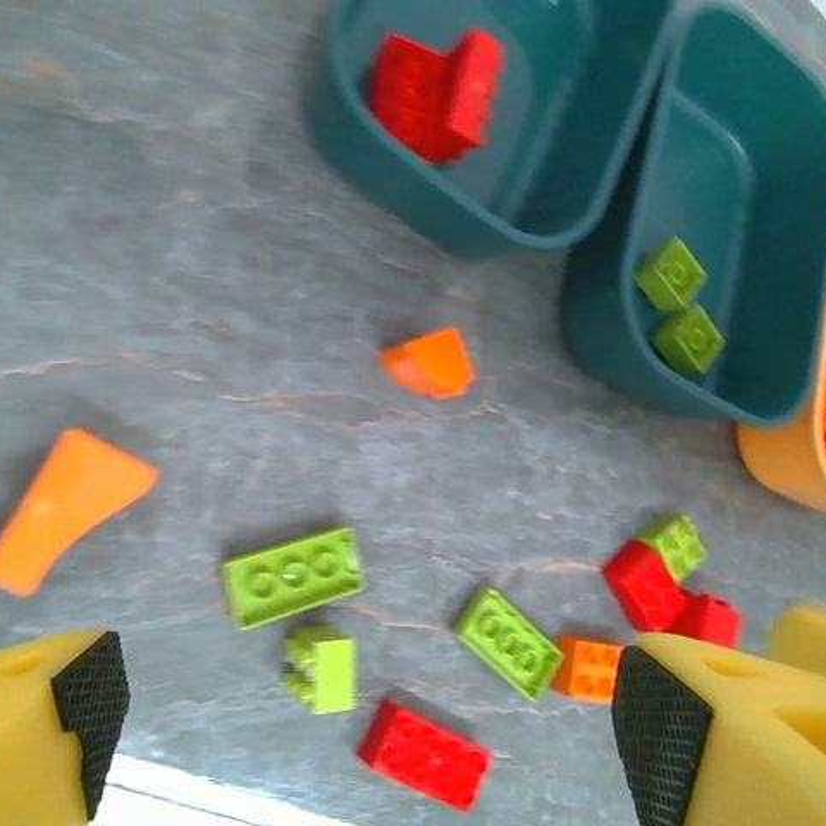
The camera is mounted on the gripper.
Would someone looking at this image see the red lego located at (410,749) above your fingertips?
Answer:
No.
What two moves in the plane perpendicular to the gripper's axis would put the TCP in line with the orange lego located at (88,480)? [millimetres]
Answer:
Move 111 mm left and 67 mm down.
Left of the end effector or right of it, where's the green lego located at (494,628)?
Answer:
Easy: right.
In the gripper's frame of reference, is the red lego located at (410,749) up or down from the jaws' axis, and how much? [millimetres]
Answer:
Shift 220 mm down.
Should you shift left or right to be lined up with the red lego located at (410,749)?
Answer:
Hmm, right.
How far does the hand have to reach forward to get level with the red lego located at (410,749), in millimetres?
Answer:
Roughly 158 mm.
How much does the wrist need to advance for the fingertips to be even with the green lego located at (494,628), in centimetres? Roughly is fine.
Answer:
21 cm.
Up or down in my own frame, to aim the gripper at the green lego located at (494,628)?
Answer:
It's down.
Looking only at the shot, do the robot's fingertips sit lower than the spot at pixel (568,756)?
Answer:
No.
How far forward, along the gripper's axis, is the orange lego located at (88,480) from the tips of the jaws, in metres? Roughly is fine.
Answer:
Around 0.16 m forward.
